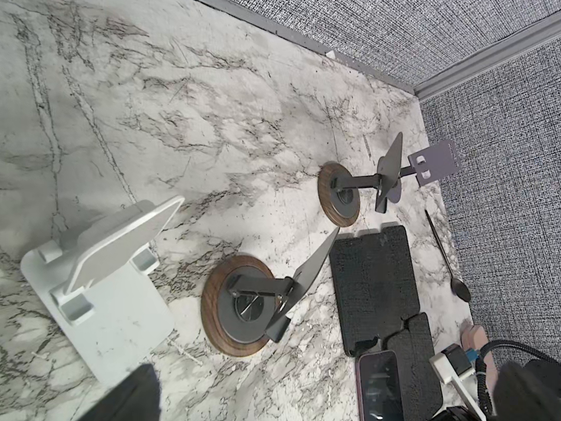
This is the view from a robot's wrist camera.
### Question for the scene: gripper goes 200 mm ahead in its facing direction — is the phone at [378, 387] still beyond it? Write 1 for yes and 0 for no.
1

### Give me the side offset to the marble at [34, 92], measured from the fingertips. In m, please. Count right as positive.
-0.228

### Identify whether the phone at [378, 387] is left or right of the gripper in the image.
right

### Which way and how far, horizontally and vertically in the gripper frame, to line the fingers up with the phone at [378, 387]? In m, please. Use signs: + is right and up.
0.076, -0.363

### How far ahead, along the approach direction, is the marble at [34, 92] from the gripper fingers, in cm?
21.6

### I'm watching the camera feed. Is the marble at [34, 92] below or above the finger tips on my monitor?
above

